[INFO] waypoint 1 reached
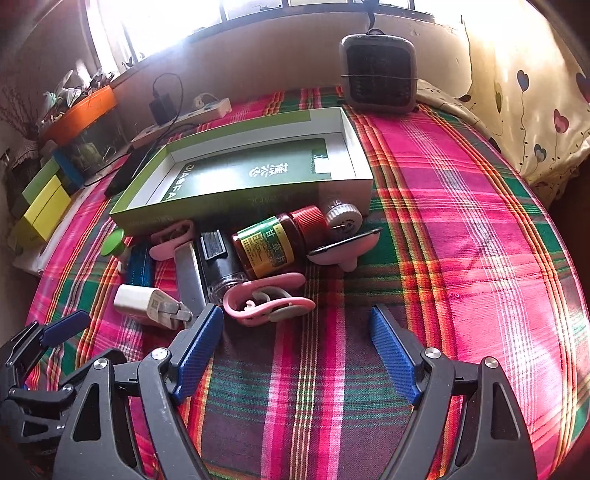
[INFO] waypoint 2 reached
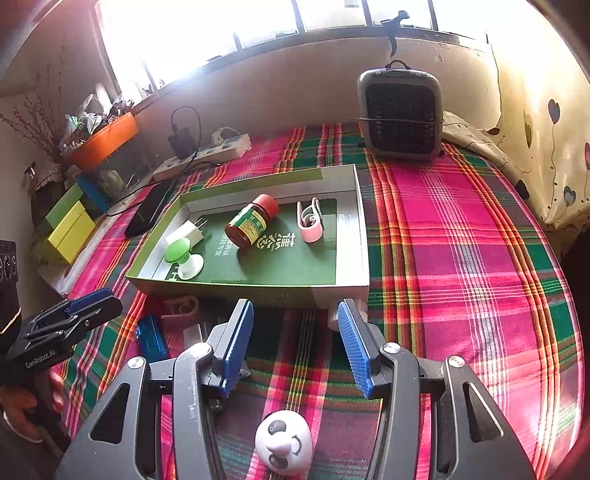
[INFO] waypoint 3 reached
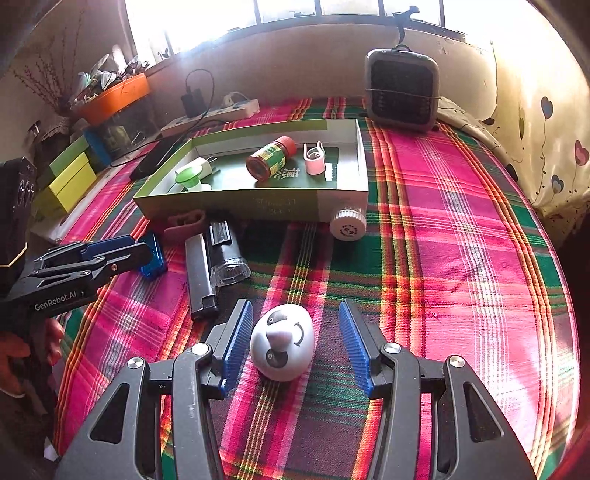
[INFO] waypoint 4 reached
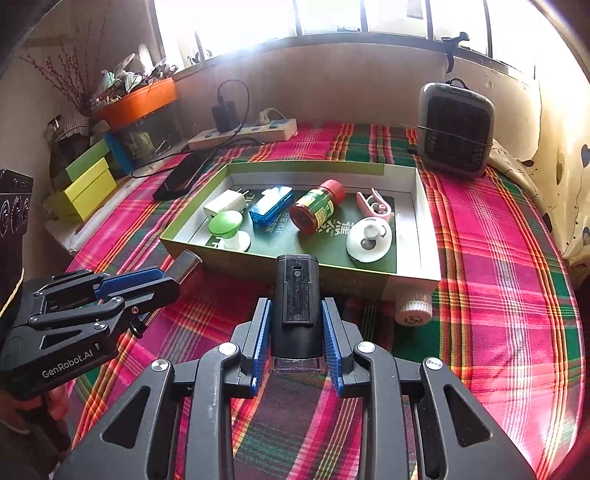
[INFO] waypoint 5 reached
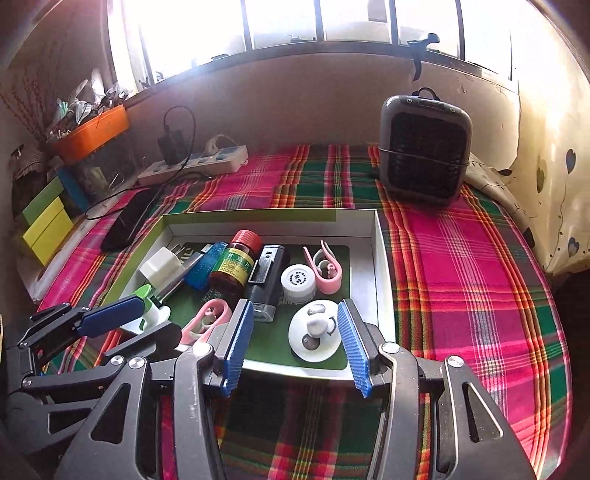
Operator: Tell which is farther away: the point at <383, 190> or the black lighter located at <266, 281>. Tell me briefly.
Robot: The point at <383, 190>, by depth.
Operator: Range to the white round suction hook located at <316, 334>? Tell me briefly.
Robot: Approximately 14.3 centimetres.
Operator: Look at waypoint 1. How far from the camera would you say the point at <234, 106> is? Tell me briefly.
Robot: The camera is 42.7 centimetres from the point at <234, 106>.
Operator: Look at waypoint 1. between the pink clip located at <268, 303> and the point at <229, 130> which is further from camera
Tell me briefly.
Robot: The point at <229, 130>.
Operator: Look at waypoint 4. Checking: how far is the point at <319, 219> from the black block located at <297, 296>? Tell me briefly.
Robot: They're about 10.9 centimetres apart.
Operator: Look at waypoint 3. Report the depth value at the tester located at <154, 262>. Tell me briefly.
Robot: I'd say 17.3 centimetres.
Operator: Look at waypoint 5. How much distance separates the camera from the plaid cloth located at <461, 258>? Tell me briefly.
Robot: The depth is 19.1 centimetres.
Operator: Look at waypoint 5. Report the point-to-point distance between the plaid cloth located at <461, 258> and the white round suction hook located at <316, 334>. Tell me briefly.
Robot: Roughly 17.5 centimetres in a straight line.
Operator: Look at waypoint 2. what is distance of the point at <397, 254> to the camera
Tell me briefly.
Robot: It's about 18.5 centimetres away.
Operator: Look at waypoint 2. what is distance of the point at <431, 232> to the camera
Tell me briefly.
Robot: Roughly 19.2 centimetres.
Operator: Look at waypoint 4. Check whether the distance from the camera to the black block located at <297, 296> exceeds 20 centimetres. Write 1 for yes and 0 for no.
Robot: 0
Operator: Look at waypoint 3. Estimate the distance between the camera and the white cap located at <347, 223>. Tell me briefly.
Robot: 15.7 centimetres.
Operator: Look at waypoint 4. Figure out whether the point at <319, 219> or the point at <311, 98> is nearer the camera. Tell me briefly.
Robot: The point at <319, 219> is closest.
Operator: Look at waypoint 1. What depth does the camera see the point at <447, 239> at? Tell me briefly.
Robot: Somewhere near 14.2 centimetres.
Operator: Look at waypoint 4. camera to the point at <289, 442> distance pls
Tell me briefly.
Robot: 10.3 centimetres or so.
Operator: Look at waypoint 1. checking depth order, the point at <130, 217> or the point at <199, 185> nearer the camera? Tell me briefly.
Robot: The point at <130, 217> is closest.
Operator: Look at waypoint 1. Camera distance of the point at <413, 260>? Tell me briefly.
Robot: Estimated at 13.6 centimetres.
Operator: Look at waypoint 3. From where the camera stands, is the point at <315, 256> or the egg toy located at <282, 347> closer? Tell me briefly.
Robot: Should be the egg toy located at <282, 347>.
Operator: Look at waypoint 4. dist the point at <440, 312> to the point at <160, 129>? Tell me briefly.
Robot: Just about 72.5 centimetres.
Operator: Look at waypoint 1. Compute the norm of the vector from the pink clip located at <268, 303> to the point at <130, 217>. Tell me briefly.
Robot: It's about 16.3 centimetres.
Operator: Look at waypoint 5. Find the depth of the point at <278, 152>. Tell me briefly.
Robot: 42.0 centimetres.
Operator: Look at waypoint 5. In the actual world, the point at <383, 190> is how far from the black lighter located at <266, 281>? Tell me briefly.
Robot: I'd say 21.5 centimetres.
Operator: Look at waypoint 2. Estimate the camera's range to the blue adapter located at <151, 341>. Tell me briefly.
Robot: Maybe 16.7 centimetres.
